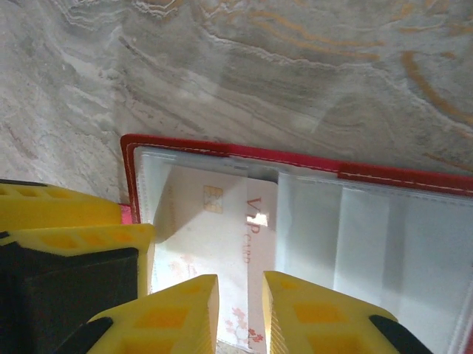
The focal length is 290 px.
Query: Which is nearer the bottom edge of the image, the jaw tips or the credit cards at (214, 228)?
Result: The jaw tips
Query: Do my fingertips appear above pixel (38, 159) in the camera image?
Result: No
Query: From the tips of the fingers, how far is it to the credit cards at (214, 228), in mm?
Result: About 27 mm
